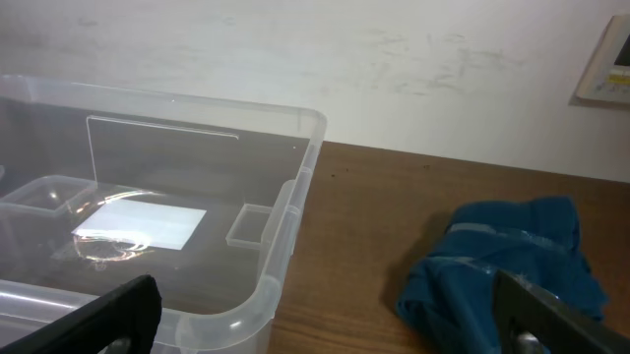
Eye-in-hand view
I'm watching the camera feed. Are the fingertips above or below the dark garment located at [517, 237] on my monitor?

below

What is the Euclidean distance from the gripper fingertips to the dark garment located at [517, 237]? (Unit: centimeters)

28.8

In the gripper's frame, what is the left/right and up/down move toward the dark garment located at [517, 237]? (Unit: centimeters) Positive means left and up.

(-19.5, -10.9)

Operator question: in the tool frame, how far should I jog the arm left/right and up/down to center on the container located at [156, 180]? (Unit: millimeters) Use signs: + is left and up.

(209, -109)

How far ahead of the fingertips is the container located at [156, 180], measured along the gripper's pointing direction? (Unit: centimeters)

30.7

